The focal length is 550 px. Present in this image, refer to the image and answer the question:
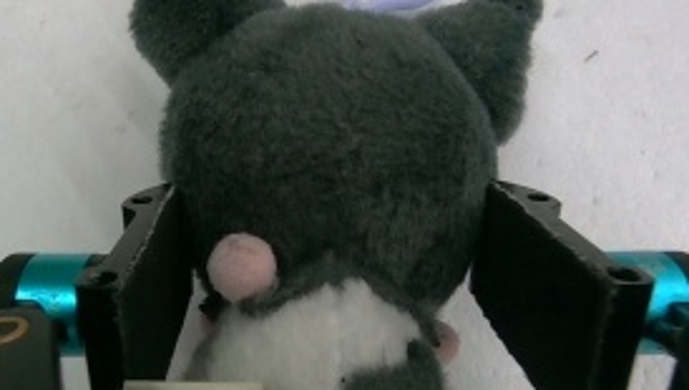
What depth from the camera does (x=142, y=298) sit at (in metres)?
0.067

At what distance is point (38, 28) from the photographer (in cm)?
14.5

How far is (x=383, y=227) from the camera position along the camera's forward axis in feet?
0.271

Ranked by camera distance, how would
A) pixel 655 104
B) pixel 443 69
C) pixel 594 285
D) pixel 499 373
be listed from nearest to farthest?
pixel 594 285 < pixel 443 69 < pixel 499 373 < pixel 655 104

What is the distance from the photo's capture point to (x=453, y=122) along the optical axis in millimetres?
91

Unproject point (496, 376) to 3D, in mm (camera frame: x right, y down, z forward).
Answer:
(32, 39, 123)

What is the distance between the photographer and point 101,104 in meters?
0.136

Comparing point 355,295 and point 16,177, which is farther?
point 16,177

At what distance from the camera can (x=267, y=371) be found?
0.228 ft

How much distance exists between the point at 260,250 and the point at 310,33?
0.118 feet

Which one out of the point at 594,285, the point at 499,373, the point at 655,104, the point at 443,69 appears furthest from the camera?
the point at 655,104

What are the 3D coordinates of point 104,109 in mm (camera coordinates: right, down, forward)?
(-62, -22, 136)

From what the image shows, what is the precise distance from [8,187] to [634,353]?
13.5 centimetres

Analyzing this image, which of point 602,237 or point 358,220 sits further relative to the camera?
point 602,237

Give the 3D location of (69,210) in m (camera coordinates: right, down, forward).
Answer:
(-0.067, 0.004, 0.126)

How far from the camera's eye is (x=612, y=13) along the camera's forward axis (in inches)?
6.15

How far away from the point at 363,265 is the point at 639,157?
9.3 centimetres

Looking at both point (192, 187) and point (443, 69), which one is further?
point (443, 69)

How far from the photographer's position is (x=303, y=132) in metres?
0.081

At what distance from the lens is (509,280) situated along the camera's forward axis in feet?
0.288

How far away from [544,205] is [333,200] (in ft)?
0.106

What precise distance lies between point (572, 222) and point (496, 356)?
1.44 inches
